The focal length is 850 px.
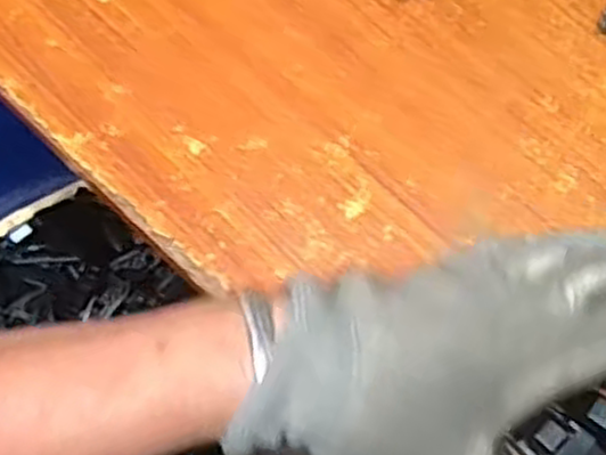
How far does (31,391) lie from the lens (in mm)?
284

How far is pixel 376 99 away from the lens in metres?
0.400

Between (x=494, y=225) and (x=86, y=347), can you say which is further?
(x=494, y=225)

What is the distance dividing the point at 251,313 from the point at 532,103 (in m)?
0.188

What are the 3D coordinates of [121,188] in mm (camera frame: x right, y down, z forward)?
(-79, -17, 387)

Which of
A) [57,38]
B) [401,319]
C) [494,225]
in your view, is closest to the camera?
[401,319]

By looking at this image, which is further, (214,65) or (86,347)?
(214,65)

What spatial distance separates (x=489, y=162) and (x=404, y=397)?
15.0 centimetres

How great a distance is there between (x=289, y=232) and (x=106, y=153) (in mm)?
90

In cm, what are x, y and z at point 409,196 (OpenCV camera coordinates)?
(4.9, -1.4, 38.2)

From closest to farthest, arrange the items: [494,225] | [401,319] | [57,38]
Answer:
[401,319] → [494,225] → [57,38]

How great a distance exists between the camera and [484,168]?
0.385 m

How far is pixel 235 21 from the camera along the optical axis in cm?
41.5

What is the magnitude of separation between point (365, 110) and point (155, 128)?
0.316 feet

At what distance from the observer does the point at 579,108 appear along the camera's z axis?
15.54 inches

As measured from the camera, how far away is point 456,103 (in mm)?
398

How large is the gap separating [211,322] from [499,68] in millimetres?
200

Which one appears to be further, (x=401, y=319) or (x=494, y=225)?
(x=494, y=225)

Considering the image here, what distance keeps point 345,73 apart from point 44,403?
20.7 cm

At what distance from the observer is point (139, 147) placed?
39.4 cm

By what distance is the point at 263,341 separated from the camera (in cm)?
27.9

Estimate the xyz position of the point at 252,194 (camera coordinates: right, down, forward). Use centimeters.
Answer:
(-2.1, -1.4, 38.3)

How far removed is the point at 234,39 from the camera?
412mm
